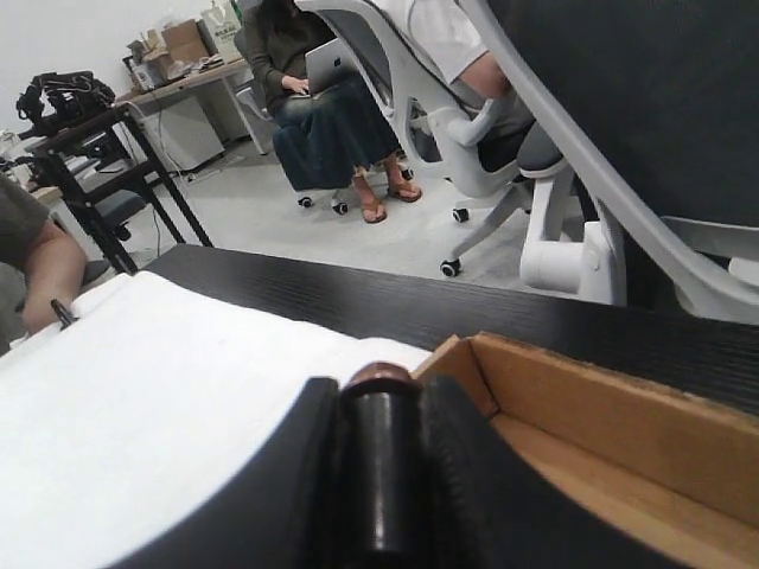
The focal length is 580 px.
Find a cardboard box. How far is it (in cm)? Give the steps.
Pixel: (183, 40)
Endpoints: (169, 50), (201, 37)
Size in pixels = sqrt((201 - 169)^2 + (50 - 37)^2) = 35 px
Physical size ≈ 29.2 cm
Distance = focal length * physical size / size in pixels = 580 * 29.2 / 35 = 483.9 cm
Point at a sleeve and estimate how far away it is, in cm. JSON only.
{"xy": [267, 74], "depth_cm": 293.4}
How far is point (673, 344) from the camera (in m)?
0.26
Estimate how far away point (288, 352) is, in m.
0.38
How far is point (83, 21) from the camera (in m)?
4.80
